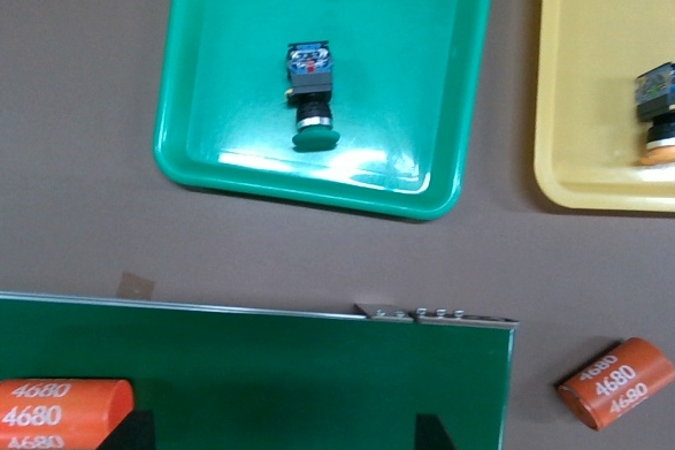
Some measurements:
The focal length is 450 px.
Cutting the print down the middle and keeping only the left piece, would you still have most of the orange cylinder at pixel (28, 413)?
yes

Would you need to subtract from the orange cylinder at pixel (28, 413)'s x-coordinate to reach the centre's x?
no

